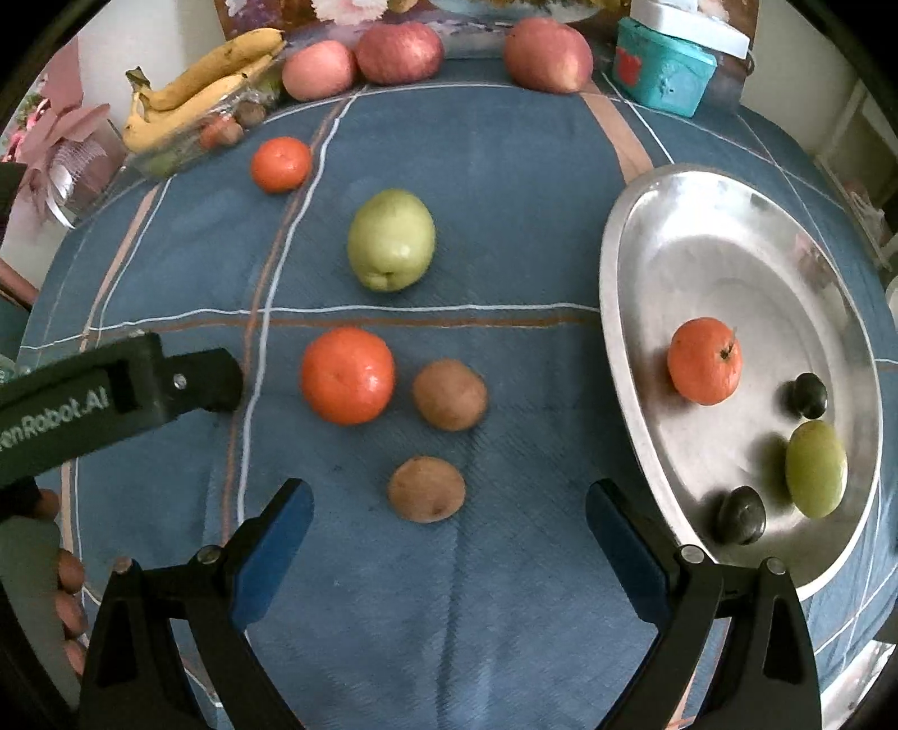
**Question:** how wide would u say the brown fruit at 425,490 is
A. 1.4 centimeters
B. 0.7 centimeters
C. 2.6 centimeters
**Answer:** C

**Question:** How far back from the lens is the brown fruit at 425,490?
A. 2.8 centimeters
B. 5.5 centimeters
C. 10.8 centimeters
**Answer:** C

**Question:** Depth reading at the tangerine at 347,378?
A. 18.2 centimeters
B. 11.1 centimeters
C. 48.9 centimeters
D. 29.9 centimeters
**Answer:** B

